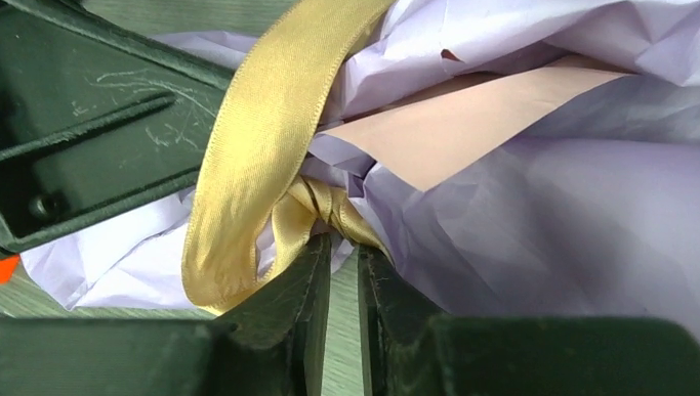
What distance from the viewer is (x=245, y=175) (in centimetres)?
11.9

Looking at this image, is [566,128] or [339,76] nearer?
[339,76]

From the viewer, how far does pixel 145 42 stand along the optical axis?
117mm

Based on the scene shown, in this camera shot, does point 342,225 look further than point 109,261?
No

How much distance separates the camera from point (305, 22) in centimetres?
12.6

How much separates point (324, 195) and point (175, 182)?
0.043 meters

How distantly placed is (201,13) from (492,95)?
18.4 centimetres

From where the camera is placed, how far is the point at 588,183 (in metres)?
0.147

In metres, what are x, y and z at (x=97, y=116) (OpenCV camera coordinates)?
(-0.068, -0.022, 0.120)

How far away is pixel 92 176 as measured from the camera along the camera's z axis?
0.400ft

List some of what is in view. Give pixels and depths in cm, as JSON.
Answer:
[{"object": "ribbon knot", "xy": [325, 210], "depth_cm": 14.0}, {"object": "tan ribbon", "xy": [263, 127], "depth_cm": 11.8}]

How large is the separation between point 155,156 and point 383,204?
0.068m

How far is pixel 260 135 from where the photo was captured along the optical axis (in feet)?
0.387

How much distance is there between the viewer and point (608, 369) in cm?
3.2

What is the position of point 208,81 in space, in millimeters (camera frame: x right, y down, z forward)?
(-38, -31, 119)

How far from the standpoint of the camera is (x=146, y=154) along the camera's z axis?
0.400 feet

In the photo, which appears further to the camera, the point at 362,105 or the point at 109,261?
the point at 109,261

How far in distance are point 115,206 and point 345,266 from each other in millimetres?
106
